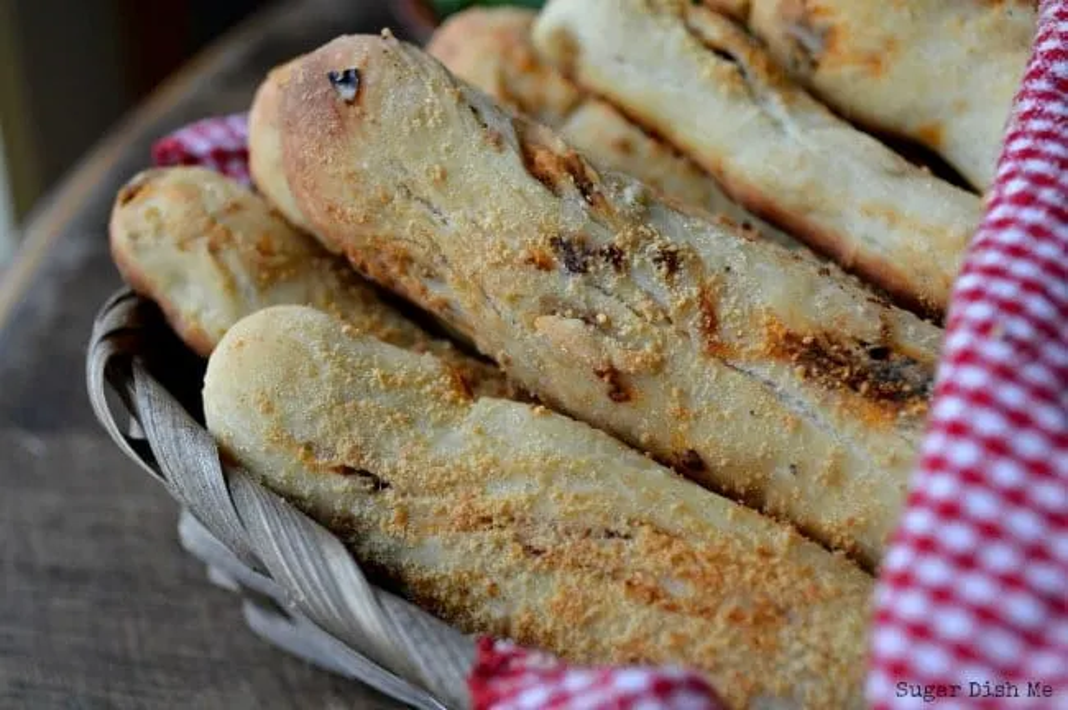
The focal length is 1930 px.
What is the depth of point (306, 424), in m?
0.339
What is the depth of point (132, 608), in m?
0.404
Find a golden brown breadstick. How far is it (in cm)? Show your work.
Position in the image: (613, 293)
Edges: (283, 96), (909, 470)
Size in pixels = √((909 - 283)² + (470 - 96)²) = 729 px
Real size ≈ 13.0 cm
Distance = focal length × real size / size in pixels = 1930 × 13.0 / 729 = 34.4 cm
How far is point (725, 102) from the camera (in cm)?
39.0
